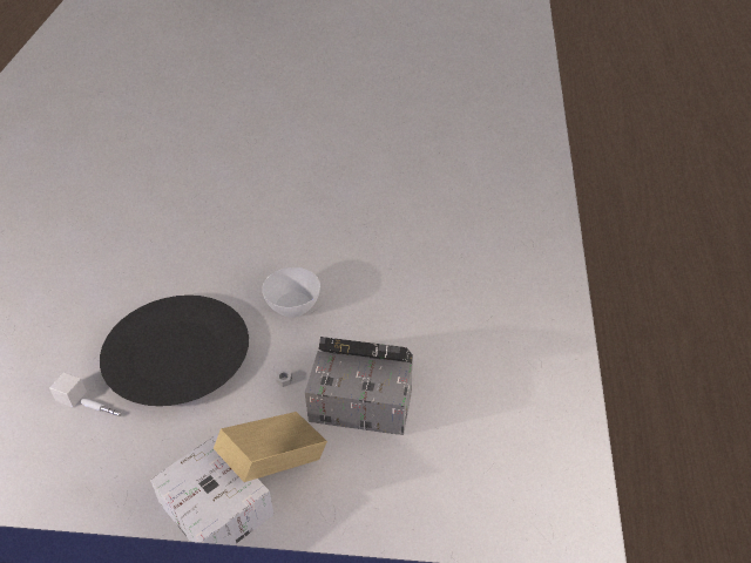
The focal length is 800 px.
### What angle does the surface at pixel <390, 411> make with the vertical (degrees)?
0

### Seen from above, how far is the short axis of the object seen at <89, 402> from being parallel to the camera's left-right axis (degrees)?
67

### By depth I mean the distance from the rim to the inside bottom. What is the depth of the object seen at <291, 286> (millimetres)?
36

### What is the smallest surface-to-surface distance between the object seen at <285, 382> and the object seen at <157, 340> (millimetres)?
51

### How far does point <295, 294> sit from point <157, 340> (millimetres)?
211

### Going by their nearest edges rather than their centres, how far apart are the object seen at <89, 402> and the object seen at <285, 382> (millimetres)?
206

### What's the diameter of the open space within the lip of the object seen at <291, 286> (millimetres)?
83

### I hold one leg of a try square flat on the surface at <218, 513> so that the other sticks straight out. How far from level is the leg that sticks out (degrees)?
90

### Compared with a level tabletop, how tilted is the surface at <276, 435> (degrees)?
31

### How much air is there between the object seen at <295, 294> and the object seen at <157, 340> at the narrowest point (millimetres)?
42

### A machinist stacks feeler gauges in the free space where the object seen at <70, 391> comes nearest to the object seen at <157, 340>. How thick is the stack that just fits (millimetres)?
26

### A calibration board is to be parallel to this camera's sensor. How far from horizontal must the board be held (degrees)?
46

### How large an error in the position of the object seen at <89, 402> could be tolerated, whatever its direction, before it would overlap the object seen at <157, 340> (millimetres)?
18

